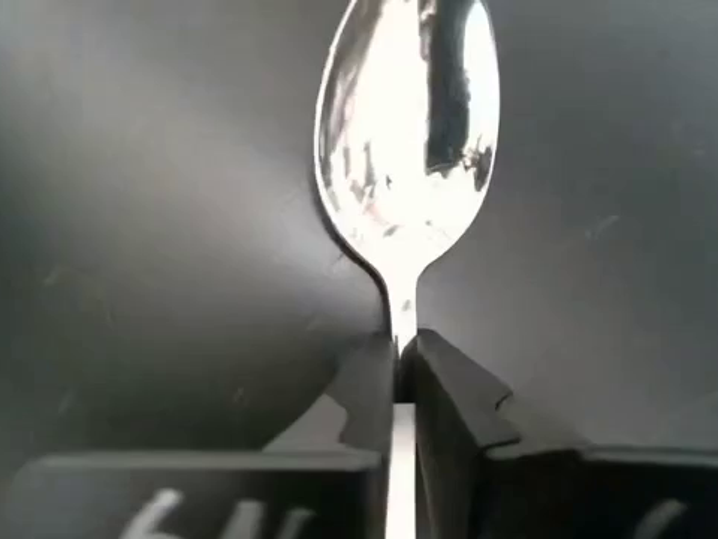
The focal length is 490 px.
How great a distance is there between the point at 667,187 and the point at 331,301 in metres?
0.086

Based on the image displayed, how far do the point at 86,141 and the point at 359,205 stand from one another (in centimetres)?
6.2

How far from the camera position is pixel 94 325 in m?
0.102

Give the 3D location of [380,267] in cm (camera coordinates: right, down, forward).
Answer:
(0.5, 0.0, 10.6)

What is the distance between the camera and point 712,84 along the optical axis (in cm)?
12.1

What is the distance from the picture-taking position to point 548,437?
61 millimetres

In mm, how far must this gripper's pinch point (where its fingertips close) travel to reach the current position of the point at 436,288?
17

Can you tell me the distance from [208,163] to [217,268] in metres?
0.023

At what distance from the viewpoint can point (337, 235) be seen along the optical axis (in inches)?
4.27

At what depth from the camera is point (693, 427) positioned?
0.112 metres

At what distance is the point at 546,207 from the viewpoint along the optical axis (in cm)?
11.4

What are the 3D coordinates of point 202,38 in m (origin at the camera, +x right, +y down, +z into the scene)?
(-0.036, -0.053, 0.110)

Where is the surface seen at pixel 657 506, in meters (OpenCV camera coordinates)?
(0.022, 0.017, 0.035)

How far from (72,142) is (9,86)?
0.019 m

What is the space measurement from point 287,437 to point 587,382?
79mm

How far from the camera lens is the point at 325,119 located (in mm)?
106

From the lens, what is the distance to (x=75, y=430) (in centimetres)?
9.9

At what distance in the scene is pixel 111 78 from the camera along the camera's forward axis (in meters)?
0.107

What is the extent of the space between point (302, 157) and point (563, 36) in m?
0.071

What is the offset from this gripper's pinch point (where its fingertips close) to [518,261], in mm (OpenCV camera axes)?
(27, -21, 3)

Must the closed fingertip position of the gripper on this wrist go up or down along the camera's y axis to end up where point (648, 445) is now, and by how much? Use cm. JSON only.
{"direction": "down", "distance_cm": 2.1}

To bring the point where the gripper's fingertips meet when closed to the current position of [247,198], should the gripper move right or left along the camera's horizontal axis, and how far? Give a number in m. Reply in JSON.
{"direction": "left", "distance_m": 0.034}
